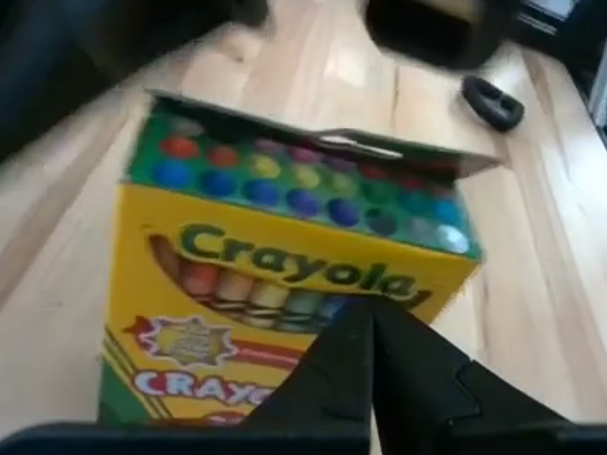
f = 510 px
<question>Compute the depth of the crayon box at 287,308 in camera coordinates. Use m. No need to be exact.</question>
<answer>Somewhere near 0.11 m.</answer>
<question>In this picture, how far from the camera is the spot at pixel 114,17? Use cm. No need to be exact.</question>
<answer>That's 11 cm.</answer>
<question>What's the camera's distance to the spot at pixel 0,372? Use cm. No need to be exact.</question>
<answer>It's 15 cm away.</answer>
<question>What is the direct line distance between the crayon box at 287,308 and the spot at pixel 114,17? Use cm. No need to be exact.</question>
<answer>About 7 cm, straight-line.</answer>
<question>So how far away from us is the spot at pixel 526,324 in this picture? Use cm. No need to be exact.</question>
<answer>Maybe 23 cm.</answer>
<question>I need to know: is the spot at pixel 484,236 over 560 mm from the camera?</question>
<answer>No.</answer>
